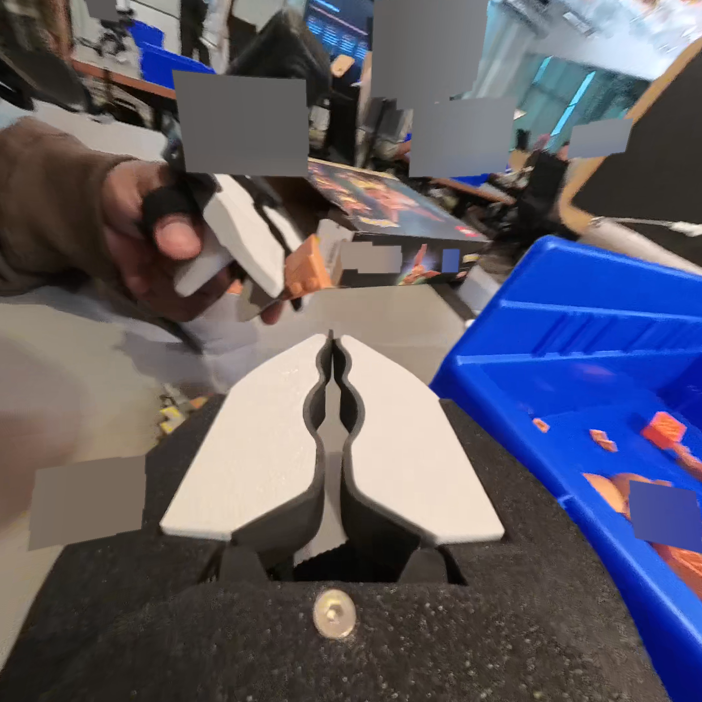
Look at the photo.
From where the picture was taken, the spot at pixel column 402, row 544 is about 7 centimeters away.
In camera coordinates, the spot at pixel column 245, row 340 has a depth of 31 centimeters.
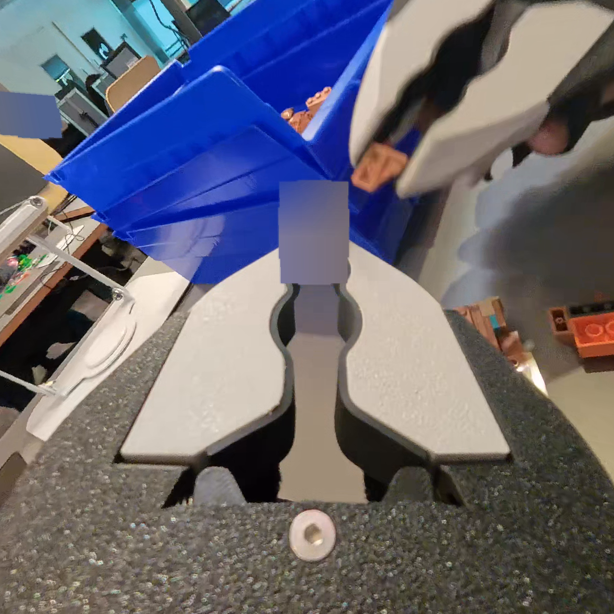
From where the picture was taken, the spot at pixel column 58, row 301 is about 157 centimeters away.
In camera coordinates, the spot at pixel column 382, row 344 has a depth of 9 centimeters.
